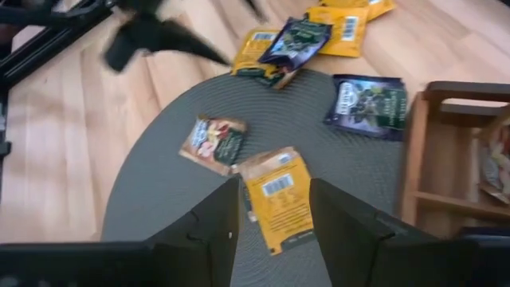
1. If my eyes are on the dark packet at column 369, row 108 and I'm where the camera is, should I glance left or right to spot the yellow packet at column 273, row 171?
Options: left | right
left
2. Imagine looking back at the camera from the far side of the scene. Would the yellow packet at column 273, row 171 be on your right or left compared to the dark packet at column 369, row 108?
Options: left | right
right
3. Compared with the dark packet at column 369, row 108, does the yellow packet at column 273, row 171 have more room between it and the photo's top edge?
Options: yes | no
yes
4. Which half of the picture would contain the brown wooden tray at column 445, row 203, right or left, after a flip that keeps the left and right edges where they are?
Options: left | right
right
